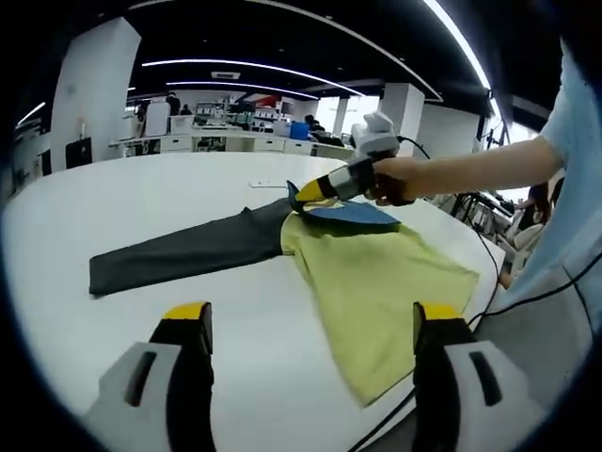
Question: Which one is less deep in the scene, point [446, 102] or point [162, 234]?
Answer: point [162, 234]

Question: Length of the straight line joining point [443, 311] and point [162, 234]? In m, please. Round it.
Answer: 0.4

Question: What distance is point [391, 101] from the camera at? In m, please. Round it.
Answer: 3.7

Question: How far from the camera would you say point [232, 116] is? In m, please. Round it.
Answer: 5.1

